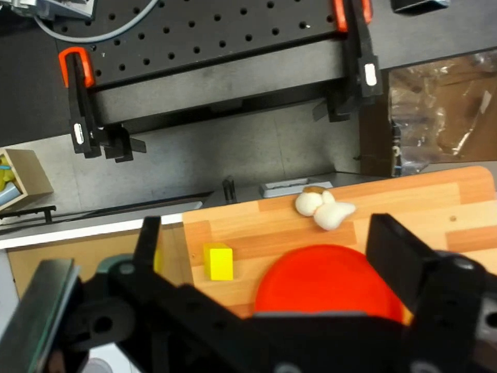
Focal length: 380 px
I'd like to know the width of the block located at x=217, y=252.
Best guess: 0.038 metres.
